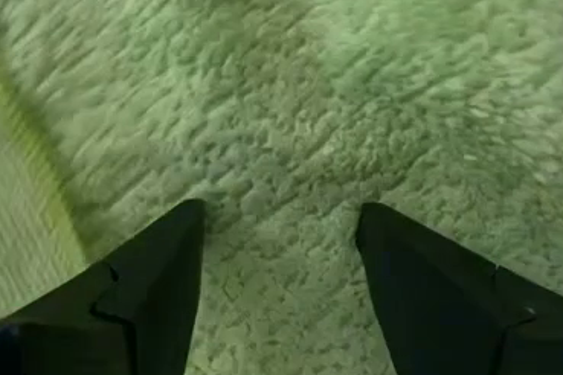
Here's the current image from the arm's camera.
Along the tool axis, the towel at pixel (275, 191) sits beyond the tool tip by 0.6 cm.
